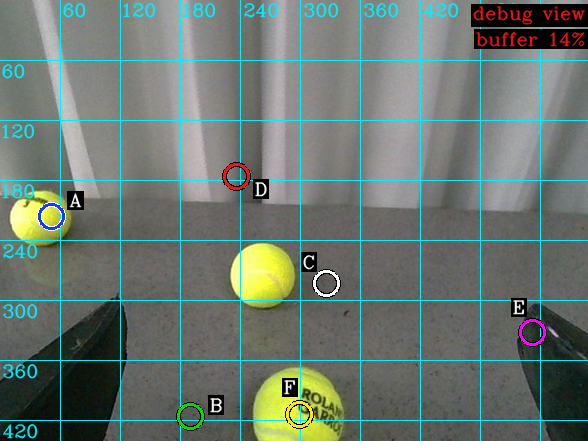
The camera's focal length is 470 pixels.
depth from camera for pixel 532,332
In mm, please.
98 millimeters
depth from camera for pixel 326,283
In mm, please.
548 millimeters
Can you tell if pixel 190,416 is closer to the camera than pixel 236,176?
yep
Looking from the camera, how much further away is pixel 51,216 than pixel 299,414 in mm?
234 millimeters
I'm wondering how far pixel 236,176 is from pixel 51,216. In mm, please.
262 millimeters
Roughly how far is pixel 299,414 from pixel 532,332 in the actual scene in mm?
260 millimeters
